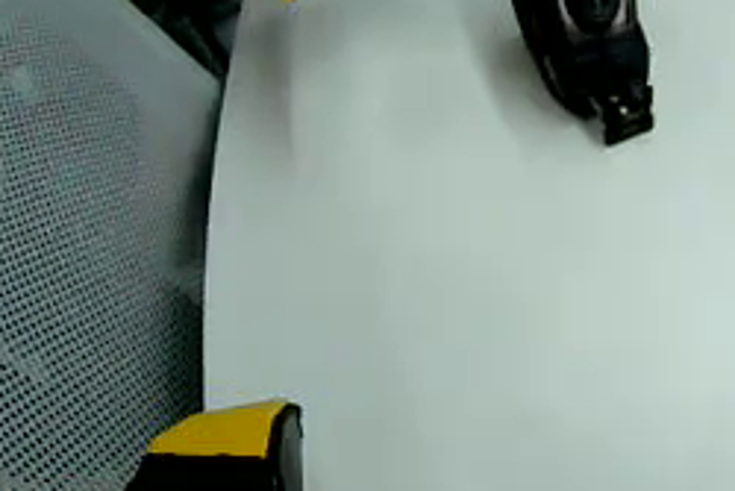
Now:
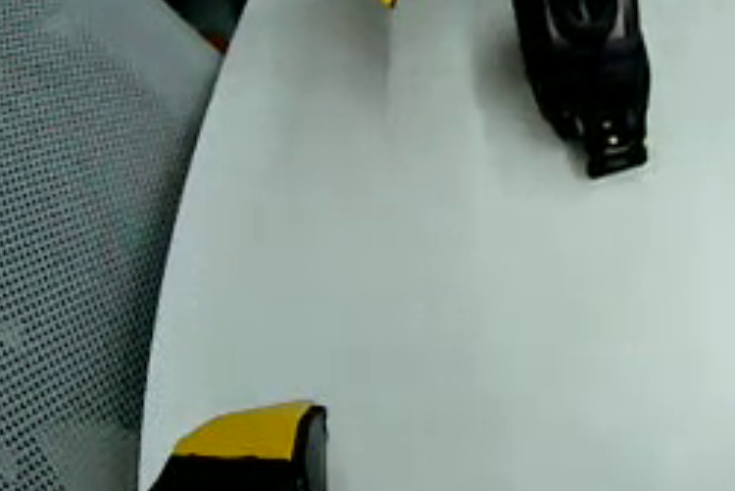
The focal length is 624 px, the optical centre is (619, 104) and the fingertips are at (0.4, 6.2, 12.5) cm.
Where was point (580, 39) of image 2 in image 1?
[590, 25]
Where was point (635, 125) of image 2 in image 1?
[640, 96]
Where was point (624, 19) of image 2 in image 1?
[625, 6]
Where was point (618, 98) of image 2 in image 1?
[623, 75]
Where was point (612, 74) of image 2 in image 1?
[616, 56]
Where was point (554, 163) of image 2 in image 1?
[570, 135]
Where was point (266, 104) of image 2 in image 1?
[280, 114]
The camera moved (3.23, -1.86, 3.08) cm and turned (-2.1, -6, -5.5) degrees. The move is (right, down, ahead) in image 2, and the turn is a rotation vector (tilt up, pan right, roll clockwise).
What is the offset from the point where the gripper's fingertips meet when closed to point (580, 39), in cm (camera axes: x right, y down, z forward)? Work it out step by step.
Match in image 1: (590, 25)
Lens distortion: small
With the camera's turn undone = (590, 25) rotated by (2.1, 6, 5.5) degrees = (664, 2)
Disparity in x = 664 − 580 = 84 px
Pixels from centre = 664 − 619 = 45 px
Depth = (focal length × move right − pixels from centre × move ahead) ÷ disparity = (624 × 3.23 − 45 × 3.08) ÷ 84 = (2015.52 − 138.6) ÷ 84 = 1876.92 ÷ 84 = 22.3 cm
Right of the camera = (x − centre x) × depth ÷ focal length = (580 − 619) × 22.3 ÷ 624 = -1.4 cm
Down from the camera = (y − centre y) × depth ÷ focal length = (39 − 104) × 22.3 ÷ 624 = -2.3 cm
Offset = (right, down, depth) − fingertips = (-1.4, -2.3, 22.3) − (0.4, 6.2, 12.5) = (-1.8, -8.5, 9.8) cm
Between the fingers? no
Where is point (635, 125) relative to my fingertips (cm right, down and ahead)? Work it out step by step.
Match in image 1: (640, 96)
Lens distortion: small
With the camera's turn undone = (640, 96) rotated by (2.1, 6, 5.5) degrees = (708, 78)
Disparity in x = 708 − 635 = 73 px
Pixels from centre = 708 − 619 = 89 px
Depth = (focal length × move right − pixels from centre × move ahead) ÷ disparity = (624 × 3.23 − 89 × 3.08) ÷ 73 = (2015.52 − 274.12) ÷ 73 = 1741.4 ÷ 73 = 23.9 cm
Right of the camera = (x − centre x) × depth ÷ focal length = (635 − 619) × 23.9 ÷ 624 = 0.6 cm
Down from the camera = (y − centre y) × depth ÷ focal length = (125 − 104) × 23.9 ÷ 624 = 0.8 cm
Offset = (right, down, depth) − fingertips = (0.6, 0.8, 23.9) − (0.4, 6.2, 12.5) = (0.2, -5.4, 11.4) cm
Between the fingers? no
